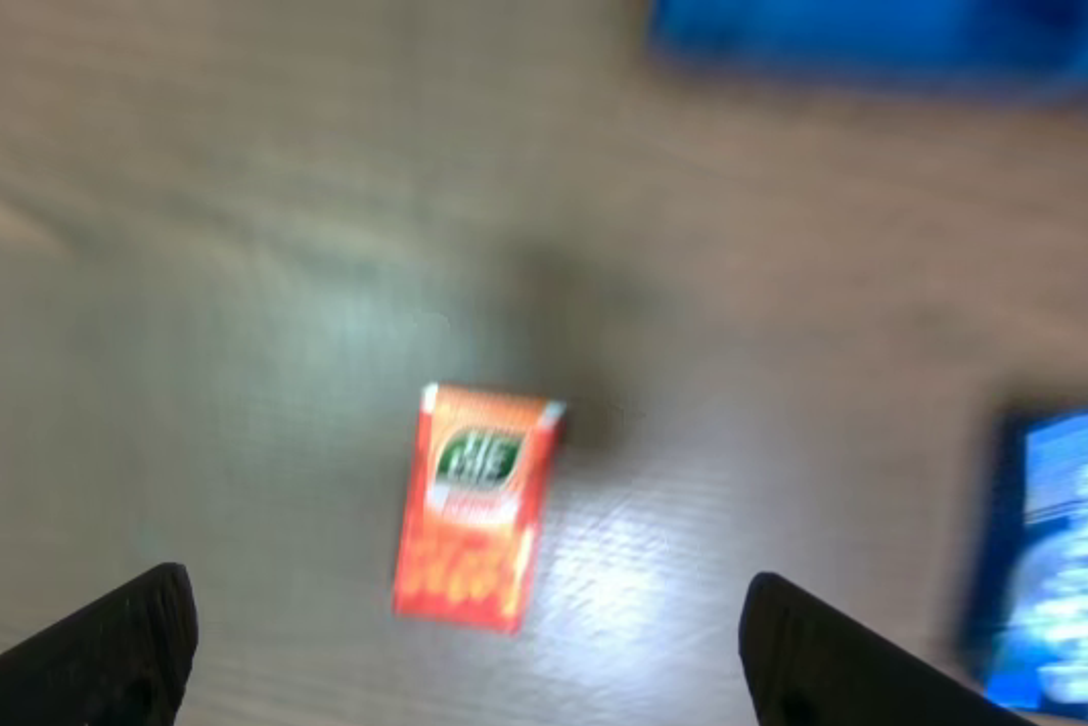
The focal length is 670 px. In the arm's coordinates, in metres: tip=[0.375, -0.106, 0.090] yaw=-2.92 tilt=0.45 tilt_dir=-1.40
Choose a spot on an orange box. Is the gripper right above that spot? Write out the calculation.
Orange box: pixel (477, 508)
Spot straight below the gripper: (466, 494)
Offset right in the image ≈ 0.002 m
Offset up in the image ≈ -0.005 m
Image right, in the arm's axes = (cos(yaw), sin(yaw)) = (cos(-2.92), sin(-2.92)) = (-0.976, -0.220)
Image up, in the arm's axes = (-sin(yaw), cos(yaw)) = (0.220, -0.976)
Move = offset right × image right + offset up × image up = 0.002 × (-0.976, -0.220) + (-0.005) × (0.220, -0.976) = (-0.003, 0.004) m
New position = tip + move = (0.375, -0.106) + (-0.003, 0.004) = (0.372, -0.102) m
Length of the move = √((-0.003)² + 0.004²) = 0.005 m
Lined up (within 0.02 m)? 0.005 < 0.02, so yes
